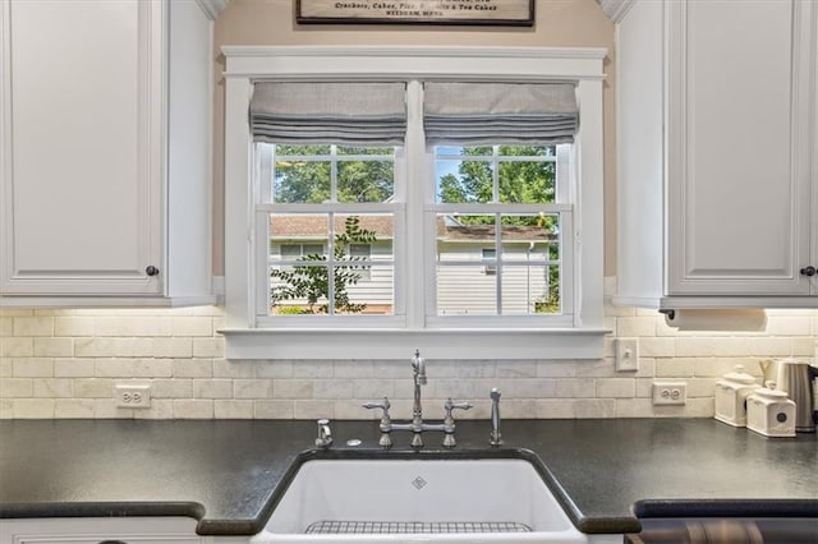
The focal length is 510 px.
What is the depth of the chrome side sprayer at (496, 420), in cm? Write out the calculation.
Edges: (496, 387), (495, 446)
Real span ≈ 19.5 cm
Span in pixels = √((496 - 495)² + (446 - 387)²) = 59 px
Distance = focal length × real span / span in pixels = 510 × 19.5 / 59 = 168.6 cm
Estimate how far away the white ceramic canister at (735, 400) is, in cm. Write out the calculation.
Edges: (742, 365), (722, 422)
Real span ≈ 22.5 cm
Span in pixels = √((742 - 722)² + (422 - 365)²) = 60 px
Distance = focal length × real span / span in pixels = 510 × 22.5 / 60 = 191.2 cm
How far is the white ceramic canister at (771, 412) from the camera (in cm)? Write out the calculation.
Edges: (770, 381), (770, 437)
Real span ≈ 19.2 cm
Span in pixels = 437 - 381 = 56 px
Distance = focal length × real span / span in pixels = 510 × 19.2 / 56 = 174.9 cm
